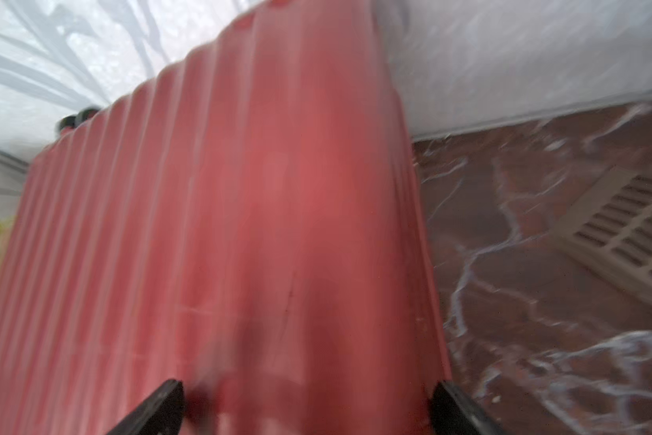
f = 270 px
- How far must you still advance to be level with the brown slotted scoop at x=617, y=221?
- About 6 inches.
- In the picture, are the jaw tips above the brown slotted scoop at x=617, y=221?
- No.
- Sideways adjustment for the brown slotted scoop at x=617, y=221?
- Right by 10 inches.
